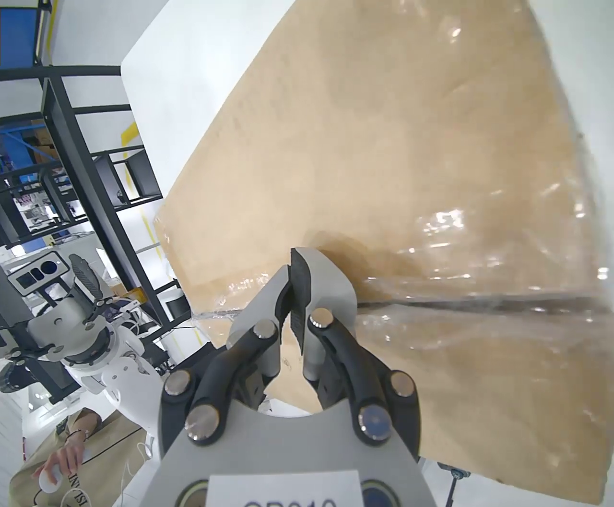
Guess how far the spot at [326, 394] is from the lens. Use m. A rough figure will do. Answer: 0.08 m.
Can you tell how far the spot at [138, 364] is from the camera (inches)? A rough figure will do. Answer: 16 in.
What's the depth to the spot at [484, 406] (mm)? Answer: 98 mm.
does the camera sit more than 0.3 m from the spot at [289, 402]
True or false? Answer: False.
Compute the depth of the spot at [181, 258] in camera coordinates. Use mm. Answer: 243 mm.
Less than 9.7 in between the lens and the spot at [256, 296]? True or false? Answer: True.
